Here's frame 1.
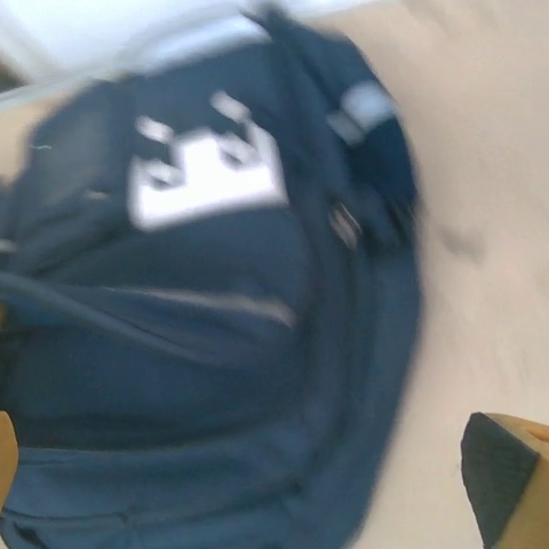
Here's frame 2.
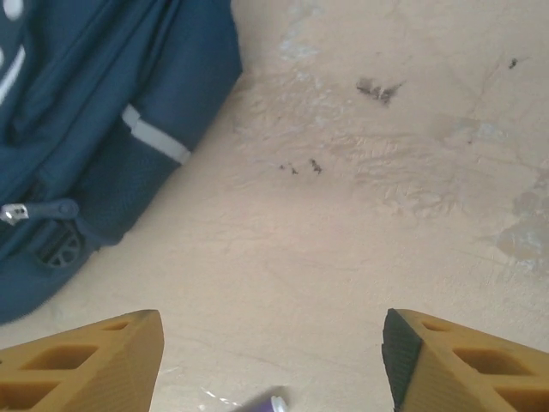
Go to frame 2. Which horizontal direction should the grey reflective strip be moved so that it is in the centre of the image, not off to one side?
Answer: right
